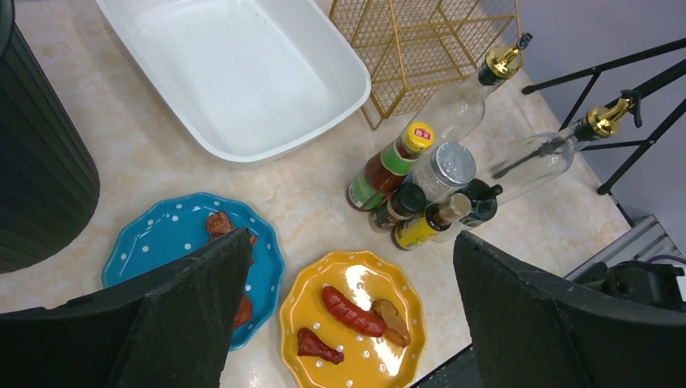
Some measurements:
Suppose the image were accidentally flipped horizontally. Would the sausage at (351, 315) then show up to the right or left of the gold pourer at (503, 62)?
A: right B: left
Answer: A: right
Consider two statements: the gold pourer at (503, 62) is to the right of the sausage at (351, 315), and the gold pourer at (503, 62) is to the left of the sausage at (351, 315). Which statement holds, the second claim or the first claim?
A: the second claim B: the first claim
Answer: B: the first claim
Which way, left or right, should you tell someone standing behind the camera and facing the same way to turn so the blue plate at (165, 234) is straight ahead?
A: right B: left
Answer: B: left
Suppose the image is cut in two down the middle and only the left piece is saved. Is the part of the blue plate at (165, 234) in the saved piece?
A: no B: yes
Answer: B: yes
